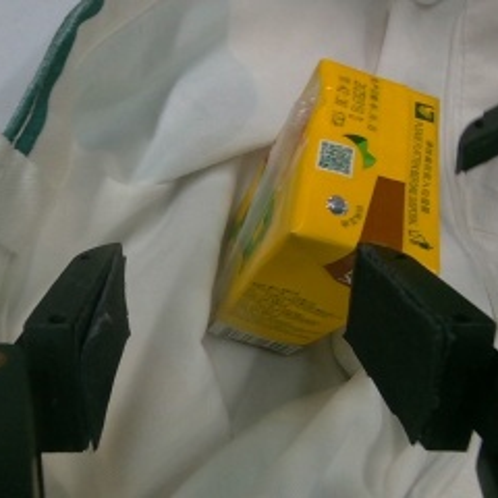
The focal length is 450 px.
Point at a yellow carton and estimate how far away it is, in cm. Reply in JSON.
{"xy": [345, 185], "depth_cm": 12.0}
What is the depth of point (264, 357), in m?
0.205
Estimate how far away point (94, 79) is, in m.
0.180
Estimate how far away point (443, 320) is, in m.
0.068
